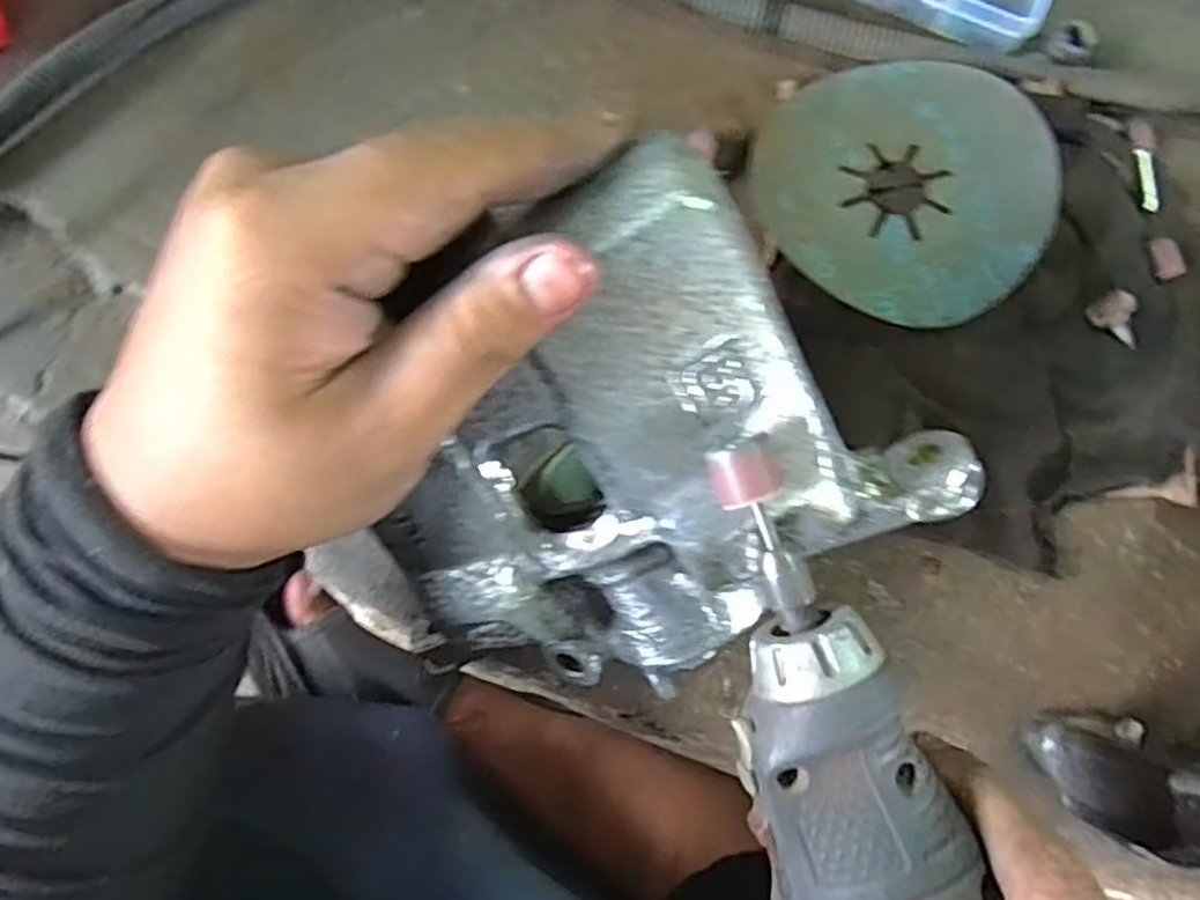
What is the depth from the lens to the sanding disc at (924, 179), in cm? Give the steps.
Edge pixels: (748, 193), (1062, 193)
Physical span parallel to the image plane ~ 11.7 cm
Apparent span = 1062 - 748 = 314 px
Focal length ~ 770 px
Distance from the camera = focal length * physical span / apparent span = 770 * 11.7 / 314 = 28.7 cm
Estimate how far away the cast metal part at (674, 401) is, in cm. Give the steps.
Edge pixels: (379, 532), (981, 468)
Physical span parallel to the image plane ~ 15.8 cm
Apparent span = sqrt((981 - 379)**2 + (532 - 468)**2) = 605 px
Distance from the camera = focal length * physical span / apparent span = 770 * 15.8 / 605 = 20.1 cm
